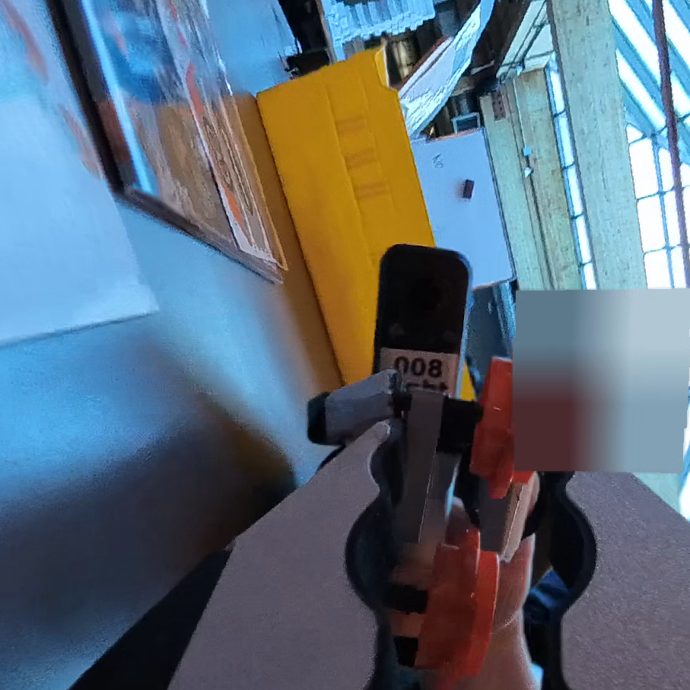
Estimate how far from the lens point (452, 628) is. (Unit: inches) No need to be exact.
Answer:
5
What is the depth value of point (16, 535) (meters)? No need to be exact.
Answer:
0.11
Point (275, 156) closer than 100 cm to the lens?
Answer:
Yes.
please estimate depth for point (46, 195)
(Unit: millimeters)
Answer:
158
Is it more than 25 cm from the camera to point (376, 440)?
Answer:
No.
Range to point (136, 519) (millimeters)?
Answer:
145
